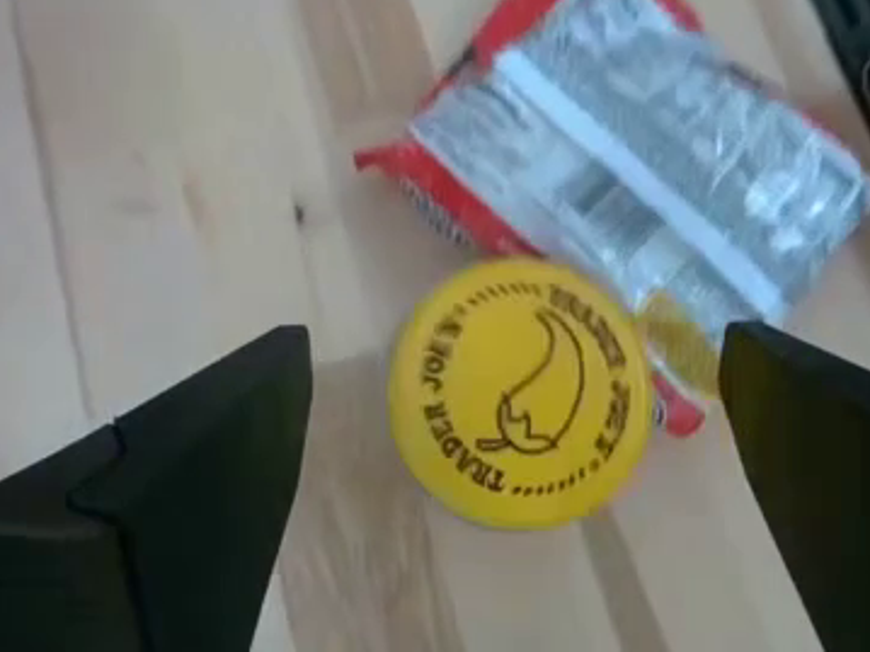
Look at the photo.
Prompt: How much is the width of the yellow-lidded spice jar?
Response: 47 millimetres.

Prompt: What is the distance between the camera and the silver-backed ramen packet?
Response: 229 millimetres.

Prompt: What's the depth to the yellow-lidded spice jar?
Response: 139 millimetres.

